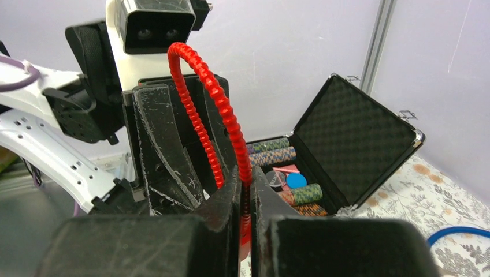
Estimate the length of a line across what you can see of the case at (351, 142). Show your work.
Physical size ≈ 21.9 cm
Endpoints: (320, 185), (380, 104)
Apparent size = √((380 - 320)² + (185 - 104)²) = 101 px
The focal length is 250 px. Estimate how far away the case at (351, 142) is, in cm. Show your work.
Distance = focal length × physical size / apparent size = 250 × 21.9 / 101 = 54.2 cm
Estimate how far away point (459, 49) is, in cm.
56.3
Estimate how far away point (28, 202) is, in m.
0.60
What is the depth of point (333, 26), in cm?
70.7
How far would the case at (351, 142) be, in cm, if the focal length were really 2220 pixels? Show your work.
Distance = focal length × physical size / apparent size = 2220 × 21.9 / 101 = 481.4 cm
